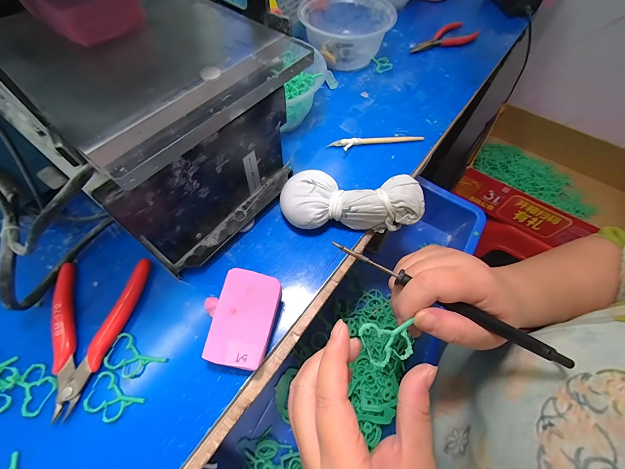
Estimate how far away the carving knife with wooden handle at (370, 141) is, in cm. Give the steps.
Edges: (327, 146), (424, 138)
Real span parallel to the image plane ≈ 11.9 cm
Span in pixels = √((424 − 327)² + (146 − 138)²) = 97 px
Focal length ≈ 280 px
Distance = focal length × real span / span in pixels = 280 × 11.9 / 97 = 34.4 cm
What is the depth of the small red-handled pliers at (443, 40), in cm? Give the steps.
Edges: (412, 47), (477, 36)
Real span parallel to the image plane ≈ 10.9 cm
Span in pixels = √((477 − 412)² + (47 − 36)²) = 66 px
Distance = focal length × real span / span in pixels = 280 × 10.9 / 66 = 46.2 cm
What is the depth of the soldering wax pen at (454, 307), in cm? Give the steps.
Edges: (332, 243), (574, 366)
Real span parallel to the image plane ≈ 18.4 cm
Span in pixels = √((574 − 332)² + (366 − 243)²) = 271 px
Distance = focal length × real span / span in pixels = 280 × 18.4 / 271 = 19.0 cm
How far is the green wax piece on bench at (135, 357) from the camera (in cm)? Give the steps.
Edges: (120, 333), (166, 362)
Real span parallel to the image plane ≈ 4.3 cm
Span in pixels = √((166 − 120)² + (362 − 333)²) = 54 px
Distance = focal length × real span / span in pixels = 280 × 4.3 / 54 = 22.3 cm
